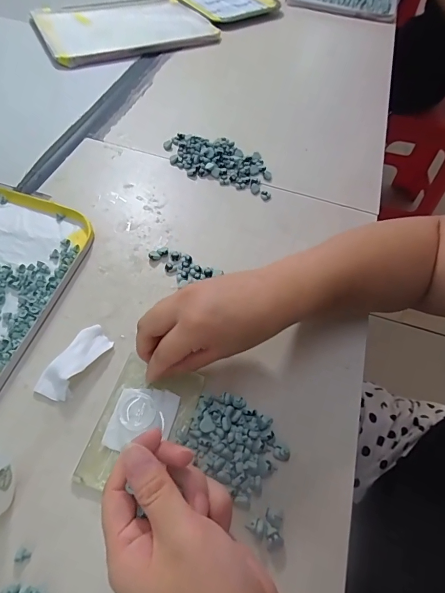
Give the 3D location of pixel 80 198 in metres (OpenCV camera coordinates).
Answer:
(-0.169, -0.117, 0.431)

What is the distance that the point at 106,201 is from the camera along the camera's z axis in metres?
0.436

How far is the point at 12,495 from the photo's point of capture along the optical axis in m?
0.259

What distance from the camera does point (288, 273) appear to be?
30.3 cm

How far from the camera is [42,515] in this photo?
0.257m

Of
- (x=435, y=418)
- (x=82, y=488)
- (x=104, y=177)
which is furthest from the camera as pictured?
(x=435, y=418)

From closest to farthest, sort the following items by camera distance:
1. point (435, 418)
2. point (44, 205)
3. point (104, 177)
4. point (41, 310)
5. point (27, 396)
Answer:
point (27, 396), point (41, 310), point (44, 205), point (104, 177), point (435, 418)

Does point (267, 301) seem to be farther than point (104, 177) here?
No

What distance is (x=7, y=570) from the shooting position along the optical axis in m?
0.238

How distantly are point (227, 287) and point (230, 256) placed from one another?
126 mm

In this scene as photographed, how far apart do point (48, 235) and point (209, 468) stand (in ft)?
0.942

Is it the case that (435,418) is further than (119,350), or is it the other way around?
(435,418)

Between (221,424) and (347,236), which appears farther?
(347,236)

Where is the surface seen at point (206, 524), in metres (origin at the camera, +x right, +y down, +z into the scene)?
(-0.009, 0.120, 0.201)

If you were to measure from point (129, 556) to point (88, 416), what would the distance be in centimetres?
12.9

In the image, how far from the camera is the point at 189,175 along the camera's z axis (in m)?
0.476

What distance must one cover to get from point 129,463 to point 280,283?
0.163 meters

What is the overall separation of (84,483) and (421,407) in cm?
45.9

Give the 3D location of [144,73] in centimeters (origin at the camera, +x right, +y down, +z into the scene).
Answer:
(-13.1, -37.3, 60.4)

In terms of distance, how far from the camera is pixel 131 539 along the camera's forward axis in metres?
0.195

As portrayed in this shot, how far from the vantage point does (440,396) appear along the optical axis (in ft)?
1.769

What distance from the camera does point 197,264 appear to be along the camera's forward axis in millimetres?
391

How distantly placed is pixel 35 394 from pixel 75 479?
0.254 ft
